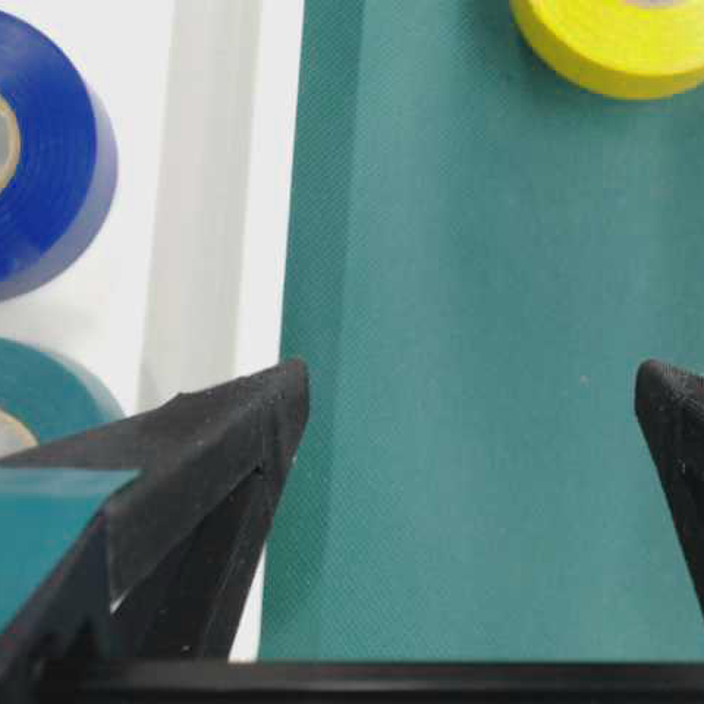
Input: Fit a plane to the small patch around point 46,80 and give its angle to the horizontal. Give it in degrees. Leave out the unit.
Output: 1
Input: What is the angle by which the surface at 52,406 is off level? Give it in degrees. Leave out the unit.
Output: 2
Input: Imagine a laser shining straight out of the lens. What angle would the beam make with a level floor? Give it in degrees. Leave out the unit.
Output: 84
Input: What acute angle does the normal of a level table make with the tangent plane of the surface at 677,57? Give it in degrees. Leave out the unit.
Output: 87
